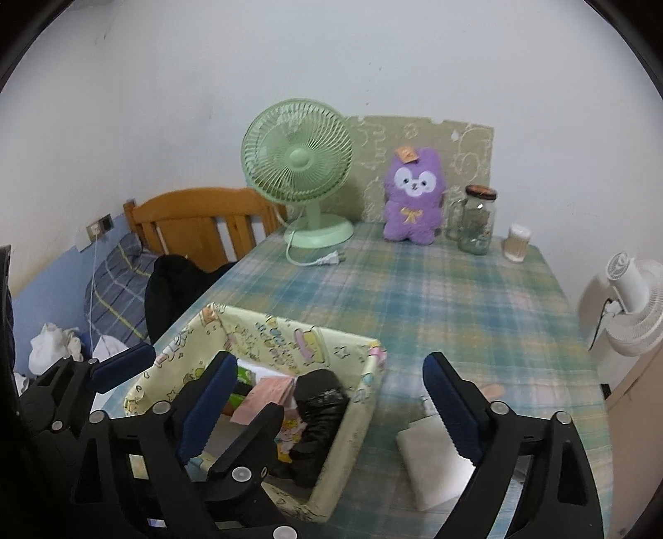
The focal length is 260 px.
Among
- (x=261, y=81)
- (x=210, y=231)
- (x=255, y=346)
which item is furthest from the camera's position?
(x=210, y=231)

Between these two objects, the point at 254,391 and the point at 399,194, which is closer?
the point at 254,391

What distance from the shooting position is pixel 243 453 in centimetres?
8.1

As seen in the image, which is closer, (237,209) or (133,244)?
(237,209)

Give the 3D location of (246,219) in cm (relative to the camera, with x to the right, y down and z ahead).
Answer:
(-27.0, -21.5, 78.6)

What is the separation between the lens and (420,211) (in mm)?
507

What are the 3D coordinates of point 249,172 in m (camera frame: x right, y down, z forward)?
(-0.155, -0.218, 0.442)

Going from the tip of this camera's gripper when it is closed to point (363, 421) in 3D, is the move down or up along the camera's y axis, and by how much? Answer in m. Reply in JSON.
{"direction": "down", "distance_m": 0.069}

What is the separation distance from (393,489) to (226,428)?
0.185 m

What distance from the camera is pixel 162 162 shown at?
0.772 m

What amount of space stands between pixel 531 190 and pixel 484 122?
0.205 m

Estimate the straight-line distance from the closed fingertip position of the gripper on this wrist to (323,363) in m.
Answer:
0.120

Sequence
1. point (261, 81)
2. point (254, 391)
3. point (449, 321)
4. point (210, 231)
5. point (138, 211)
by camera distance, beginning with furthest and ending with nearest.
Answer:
point (138, 211) > point (210, 231) > point (261, 81) > point (449, 321) > point (254, 391)

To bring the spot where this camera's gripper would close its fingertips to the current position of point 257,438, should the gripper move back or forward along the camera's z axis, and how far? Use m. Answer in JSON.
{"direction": "back", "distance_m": 0.038}

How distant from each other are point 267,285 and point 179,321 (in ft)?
0.595

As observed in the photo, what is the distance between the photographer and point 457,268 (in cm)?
46.1

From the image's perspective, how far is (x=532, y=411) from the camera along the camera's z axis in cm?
20.5

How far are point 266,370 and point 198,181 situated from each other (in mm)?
776

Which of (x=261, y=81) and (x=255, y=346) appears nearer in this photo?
(x=255, y=346)

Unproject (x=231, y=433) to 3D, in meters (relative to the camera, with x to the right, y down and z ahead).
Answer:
(-0.107, 0.160, 0.229)

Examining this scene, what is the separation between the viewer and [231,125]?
615 millimetres

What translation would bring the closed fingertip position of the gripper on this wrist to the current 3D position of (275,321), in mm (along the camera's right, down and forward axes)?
(-54, -1, 114)

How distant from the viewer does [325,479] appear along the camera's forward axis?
0.400 ft

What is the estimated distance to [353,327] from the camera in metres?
0.362

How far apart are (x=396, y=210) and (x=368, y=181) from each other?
138 millimetres

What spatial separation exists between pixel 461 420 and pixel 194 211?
0.988m

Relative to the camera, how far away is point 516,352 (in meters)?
0.280
